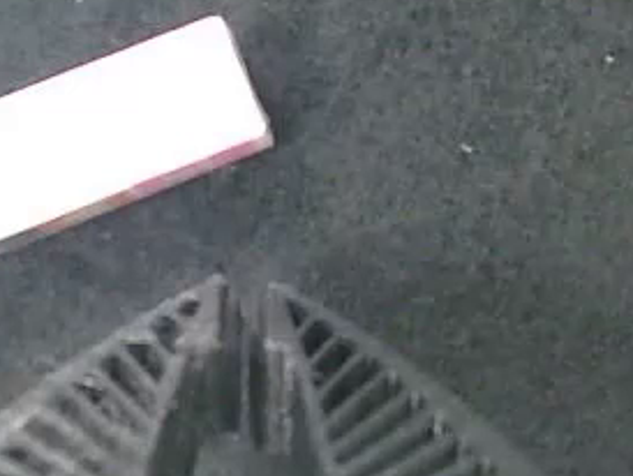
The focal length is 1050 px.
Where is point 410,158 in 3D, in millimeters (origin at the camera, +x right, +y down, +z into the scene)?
(15, -13, 170)

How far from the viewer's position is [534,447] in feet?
0.558

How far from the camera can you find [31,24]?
172 mm

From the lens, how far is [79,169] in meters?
0.157

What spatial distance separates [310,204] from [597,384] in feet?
0.176

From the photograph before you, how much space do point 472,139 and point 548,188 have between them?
14mm

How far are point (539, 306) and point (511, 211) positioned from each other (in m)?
0.016

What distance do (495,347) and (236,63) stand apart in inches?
2.41

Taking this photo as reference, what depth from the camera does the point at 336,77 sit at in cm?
17.0

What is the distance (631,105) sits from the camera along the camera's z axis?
0.552 feet

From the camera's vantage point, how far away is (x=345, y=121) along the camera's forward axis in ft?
0.559

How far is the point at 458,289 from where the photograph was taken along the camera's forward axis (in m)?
0.170

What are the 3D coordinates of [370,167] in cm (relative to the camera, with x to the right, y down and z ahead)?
(0.9, -1.1, 17.0)

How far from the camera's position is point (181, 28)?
171mm

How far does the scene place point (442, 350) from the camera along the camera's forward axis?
6.71 inches

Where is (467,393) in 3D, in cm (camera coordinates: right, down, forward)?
(2.4, 2.5, 17.0)

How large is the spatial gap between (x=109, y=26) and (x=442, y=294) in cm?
7.0

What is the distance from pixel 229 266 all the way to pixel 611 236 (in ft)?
0.202
